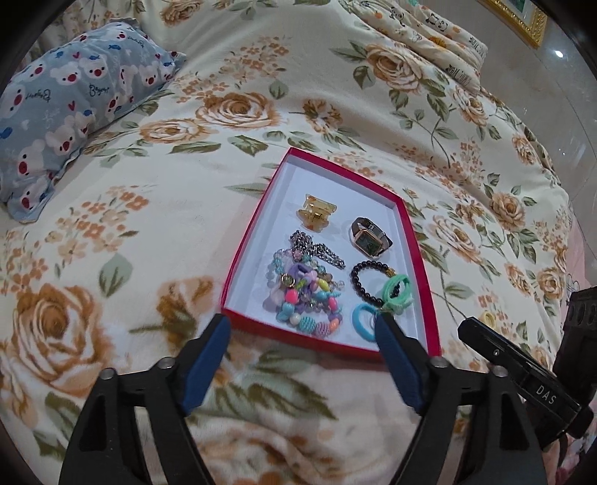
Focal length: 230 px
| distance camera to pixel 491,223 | 52.5 centimeters |
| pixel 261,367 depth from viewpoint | 16.7 centimeters |
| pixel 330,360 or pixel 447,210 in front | pixel 330,360 |
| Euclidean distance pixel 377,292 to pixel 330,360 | 10.1 centimeters |
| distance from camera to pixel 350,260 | 26.5 centimeters |
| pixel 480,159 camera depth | 49.8 centimeters |
